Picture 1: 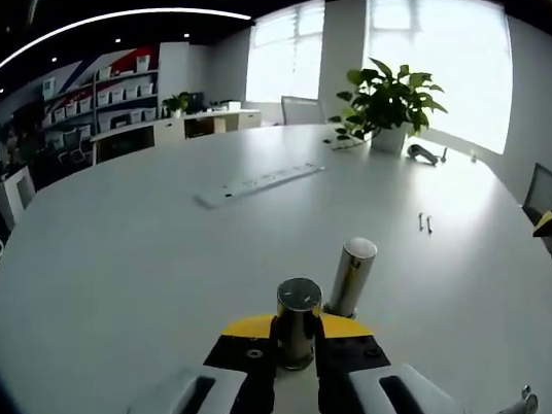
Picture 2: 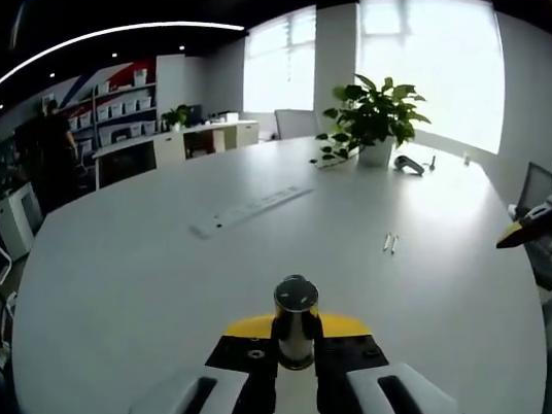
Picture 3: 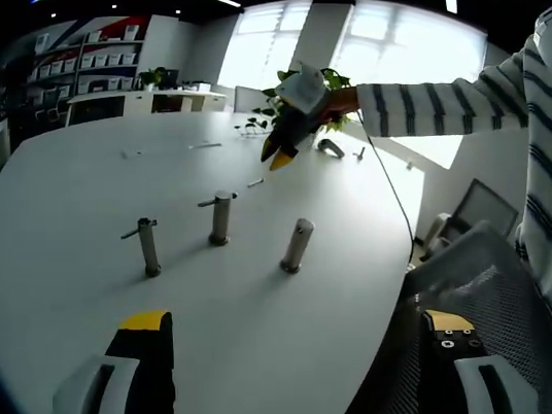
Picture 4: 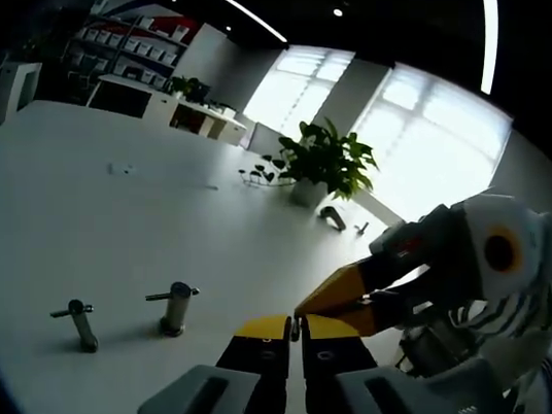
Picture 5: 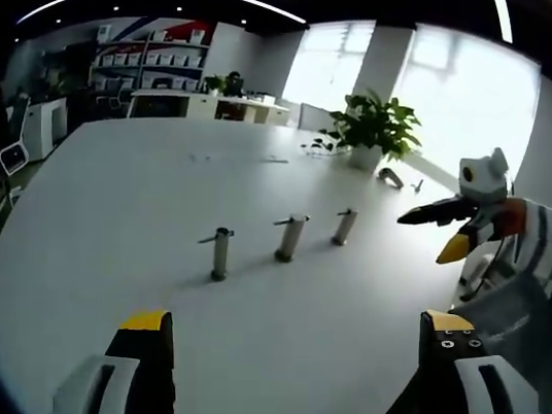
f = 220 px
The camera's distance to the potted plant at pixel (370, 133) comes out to 2.6 feet.
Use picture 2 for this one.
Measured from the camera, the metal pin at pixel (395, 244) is 1.0 feet away.
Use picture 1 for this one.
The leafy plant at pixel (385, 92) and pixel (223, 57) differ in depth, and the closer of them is the leafy plant at pixel (385, 92).
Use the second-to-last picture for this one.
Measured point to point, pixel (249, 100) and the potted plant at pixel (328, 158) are 12.5 feet apart.
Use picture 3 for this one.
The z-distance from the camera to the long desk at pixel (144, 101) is 7.1 feet.
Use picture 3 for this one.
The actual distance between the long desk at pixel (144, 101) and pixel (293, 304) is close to 9.7 feet.
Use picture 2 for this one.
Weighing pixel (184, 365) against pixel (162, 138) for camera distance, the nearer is pixel (184, 365).
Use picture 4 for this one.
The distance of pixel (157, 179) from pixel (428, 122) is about 8.7 feet.
